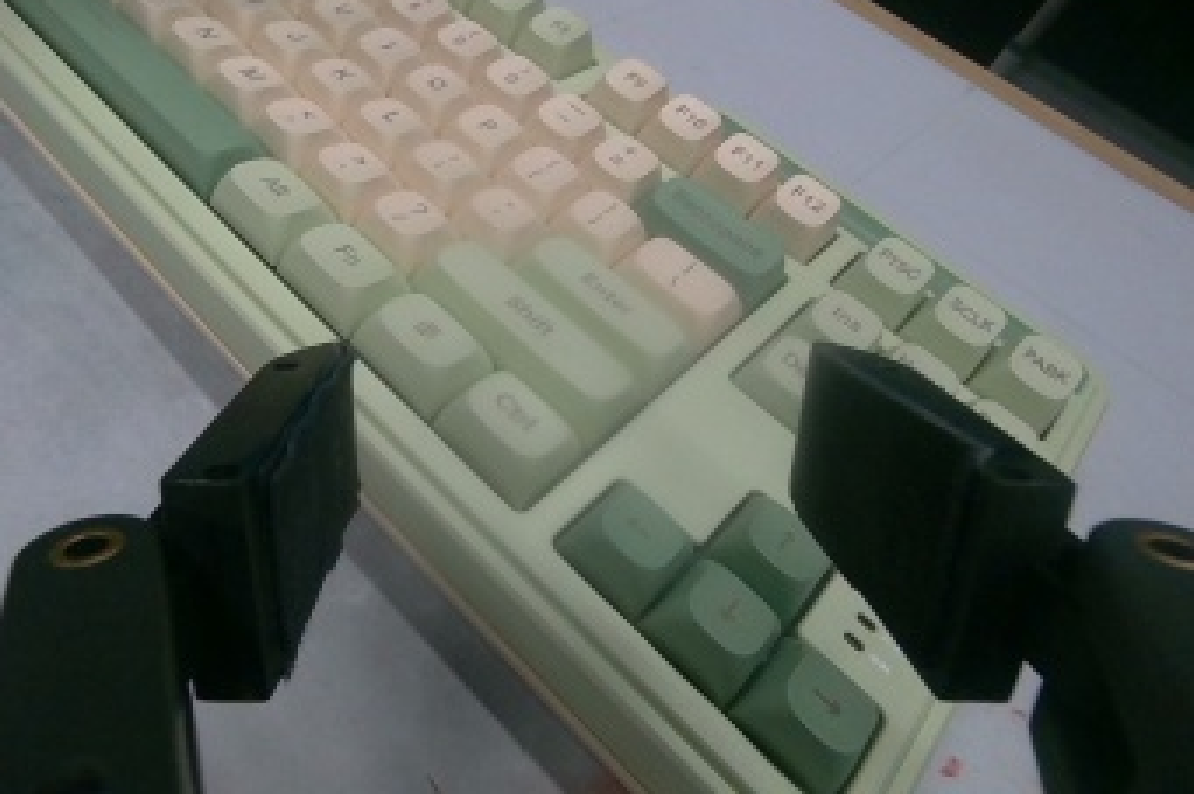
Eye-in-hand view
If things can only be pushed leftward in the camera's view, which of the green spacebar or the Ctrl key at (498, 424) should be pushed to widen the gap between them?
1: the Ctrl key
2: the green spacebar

2

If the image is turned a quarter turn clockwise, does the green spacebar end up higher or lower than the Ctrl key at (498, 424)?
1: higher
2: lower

1

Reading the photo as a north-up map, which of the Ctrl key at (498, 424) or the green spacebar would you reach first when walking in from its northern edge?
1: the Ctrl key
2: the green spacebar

2

